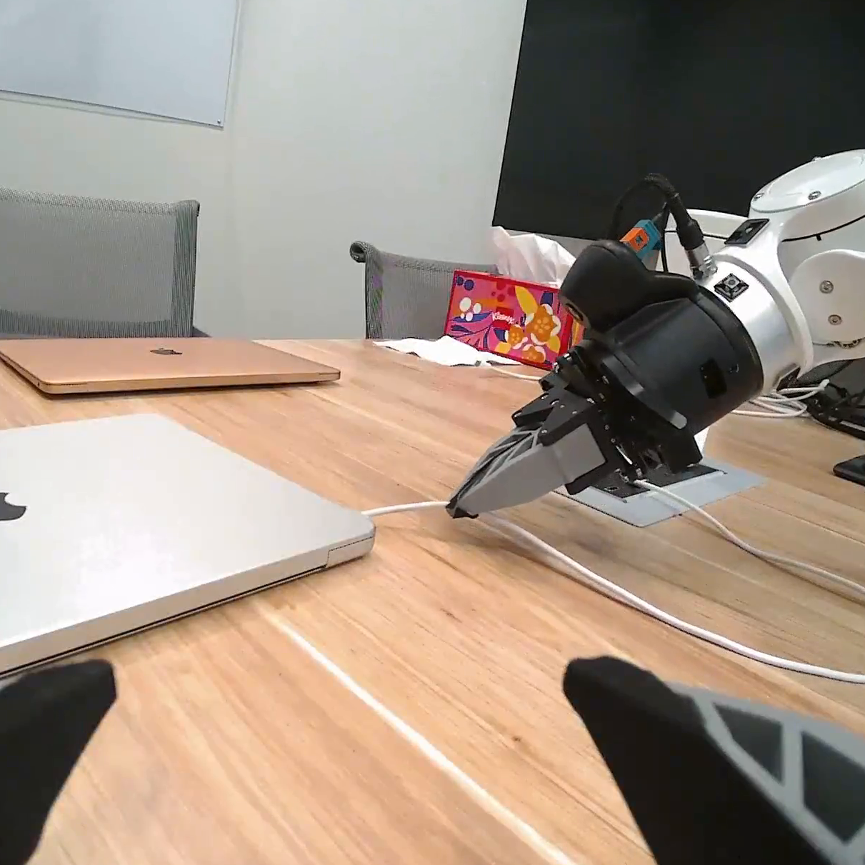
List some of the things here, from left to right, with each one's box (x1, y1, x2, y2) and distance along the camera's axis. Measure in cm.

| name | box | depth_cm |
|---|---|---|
| gray mesh chair | [350, 241, 497, 339] | 116.9 |
| colorful red box | [444, 269, 584, 369] | 101.6 |

